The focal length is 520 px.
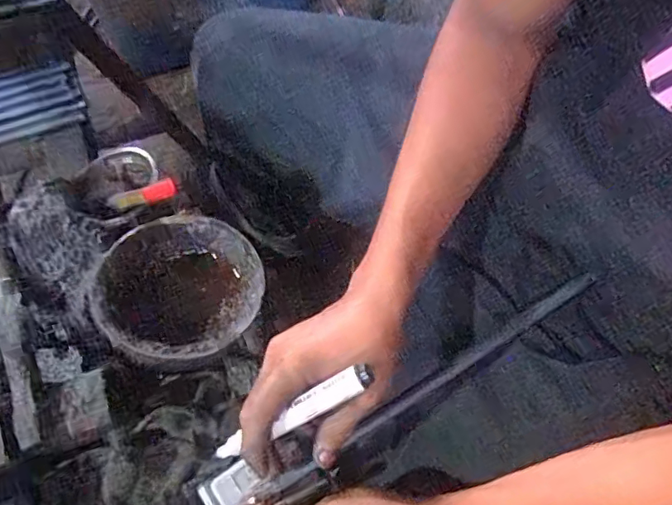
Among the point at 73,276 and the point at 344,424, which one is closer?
the point at 344,424

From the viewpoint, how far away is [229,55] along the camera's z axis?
0.668 metres

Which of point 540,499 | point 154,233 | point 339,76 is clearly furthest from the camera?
point 339,76

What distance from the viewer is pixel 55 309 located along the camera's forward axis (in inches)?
15.10

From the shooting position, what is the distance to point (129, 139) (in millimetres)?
894

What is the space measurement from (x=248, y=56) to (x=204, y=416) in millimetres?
473

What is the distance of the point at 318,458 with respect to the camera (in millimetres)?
364

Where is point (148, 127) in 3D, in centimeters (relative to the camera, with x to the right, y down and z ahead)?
(-32.5, -21.8, 90.1)

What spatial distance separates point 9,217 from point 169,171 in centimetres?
58.5

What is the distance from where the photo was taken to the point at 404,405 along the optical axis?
1.260 feet

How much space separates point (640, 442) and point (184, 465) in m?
0.316

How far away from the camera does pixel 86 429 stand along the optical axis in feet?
1.165

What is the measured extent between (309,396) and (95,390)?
0.153m

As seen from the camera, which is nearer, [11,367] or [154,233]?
[11,367]

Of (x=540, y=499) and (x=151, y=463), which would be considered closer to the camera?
(x=540, y=499)

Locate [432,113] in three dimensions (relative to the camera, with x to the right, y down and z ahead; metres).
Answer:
(0.075, -0.107, 0.401)

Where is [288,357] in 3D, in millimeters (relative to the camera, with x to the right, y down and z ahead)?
(-32, 71, 351)

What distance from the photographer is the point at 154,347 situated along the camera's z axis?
0.385 metres

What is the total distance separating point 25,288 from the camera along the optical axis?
37.9 cm

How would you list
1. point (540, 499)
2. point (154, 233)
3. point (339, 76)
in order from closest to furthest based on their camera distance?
point (540, 499) → point (154, 233) → point (339, 76)

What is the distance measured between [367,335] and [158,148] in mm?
705

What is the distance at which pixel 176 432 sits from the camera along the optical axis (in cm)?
39.0

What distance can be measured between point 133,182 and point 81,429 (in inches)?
8.84
